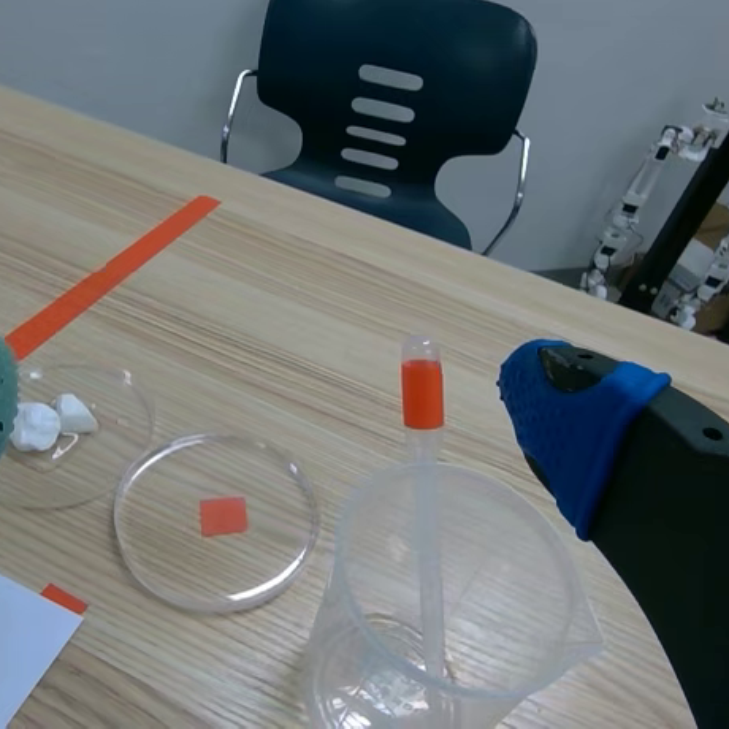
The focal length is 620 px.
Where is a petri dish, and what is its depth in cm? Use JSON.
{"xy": [217, 517], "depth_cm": 28.5}
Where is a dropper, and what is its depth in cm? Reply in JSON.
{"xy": [423, 499], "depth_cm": 20.7}
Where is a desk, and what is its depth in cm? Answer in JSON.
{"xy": [279, 286], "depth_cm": 43.1}
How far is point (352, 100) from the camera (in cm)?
109.8
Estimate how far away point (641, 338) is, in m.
0.466
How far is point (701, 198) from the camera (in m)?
1.530
